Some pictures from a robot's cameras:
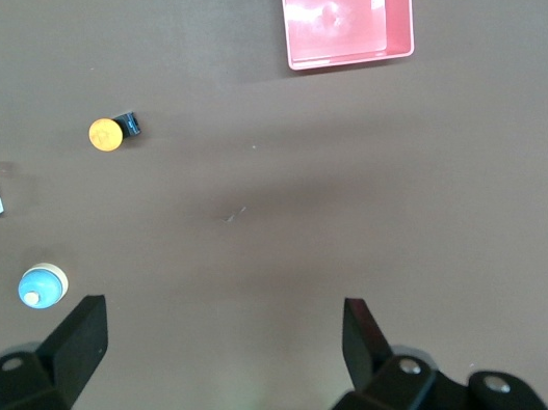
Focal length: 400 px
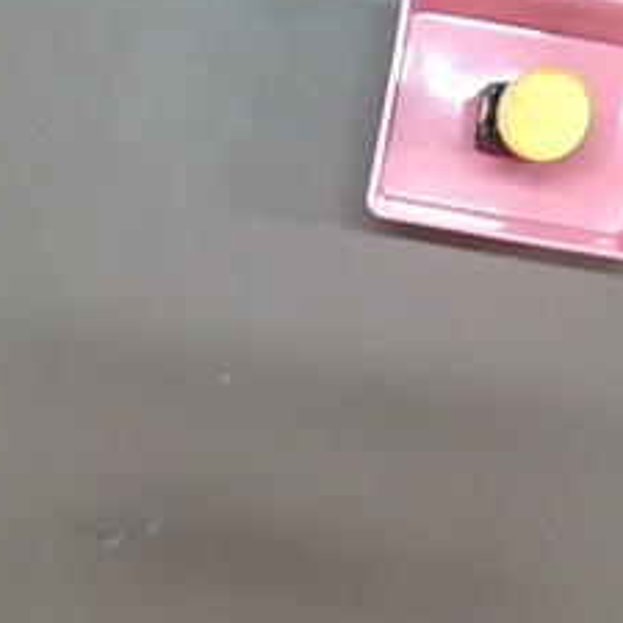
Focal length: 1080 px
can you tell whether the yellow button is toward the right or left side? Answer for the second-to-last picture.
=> left
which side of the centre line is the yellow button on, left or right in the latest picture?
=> right
